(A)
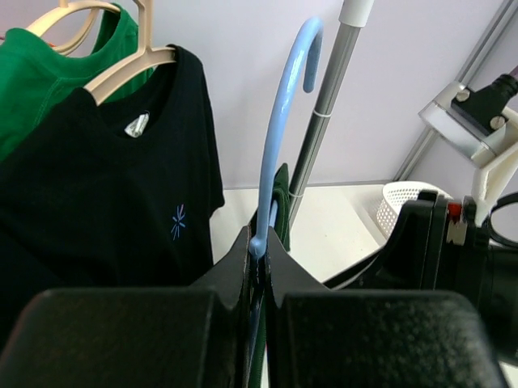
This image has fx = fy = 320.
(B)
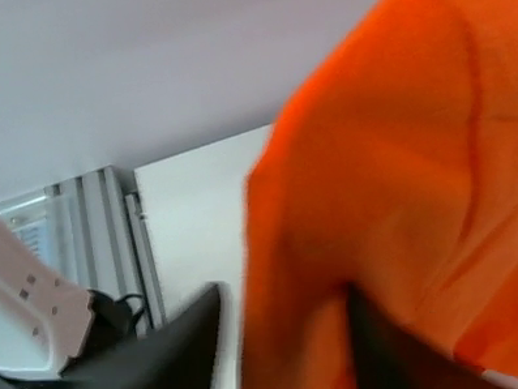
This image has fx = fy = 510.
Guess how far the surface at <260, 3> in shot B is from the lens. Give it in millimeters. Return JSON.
{"answer_mm": 582}
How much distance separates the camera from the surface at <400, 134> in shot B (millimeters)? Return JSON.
{"answer_mm": 118}
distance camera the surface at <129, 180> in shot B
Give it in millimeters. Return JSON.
{"answer_mm": 681}
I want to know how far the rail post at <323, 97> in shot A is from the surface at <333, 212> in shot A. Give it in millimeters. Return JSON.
{"answer_mm": 514}
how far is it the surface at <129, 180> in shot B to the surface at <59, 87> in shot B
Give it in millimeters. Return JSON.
{"answer_mm": 148}
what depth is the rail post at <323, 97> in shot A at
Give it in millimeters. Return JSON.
{"answer_mm": 342}
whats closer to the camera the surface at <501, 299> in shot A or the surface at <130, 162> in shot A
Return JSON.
{"answer": "surface at <501, 299> in shot A"}
